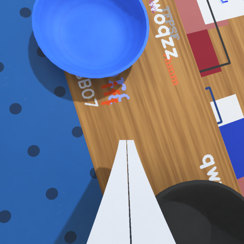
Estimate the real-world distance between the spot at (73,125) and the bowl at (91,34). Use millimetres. 110 mm
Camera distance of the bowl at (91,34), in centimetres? 16.2 cm
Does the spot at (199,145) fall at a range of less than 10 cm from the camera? No
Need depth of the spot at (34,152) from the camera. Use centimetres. 15.0 cm
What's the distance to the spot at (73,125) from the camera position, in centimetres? 15.7 cm
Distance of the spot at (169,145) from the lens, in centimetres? 16.7 cm
